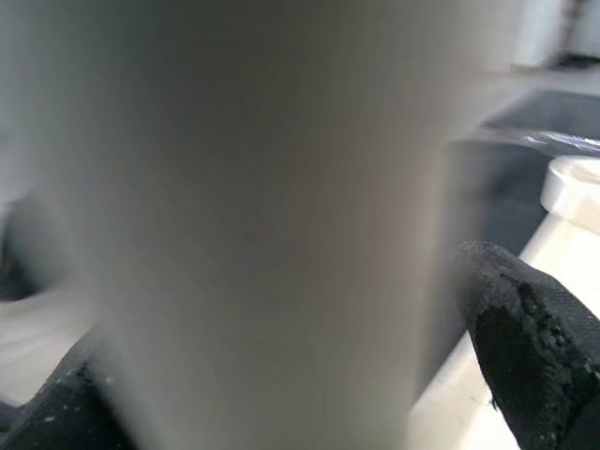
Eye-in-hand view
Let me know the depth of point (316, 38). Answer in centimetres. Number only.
9.8
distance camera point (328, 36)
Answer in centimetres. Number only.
10.7
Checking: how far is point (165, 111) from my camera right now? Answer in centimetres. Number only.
10.0
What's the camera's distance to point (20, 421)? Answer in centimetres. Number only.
7.0
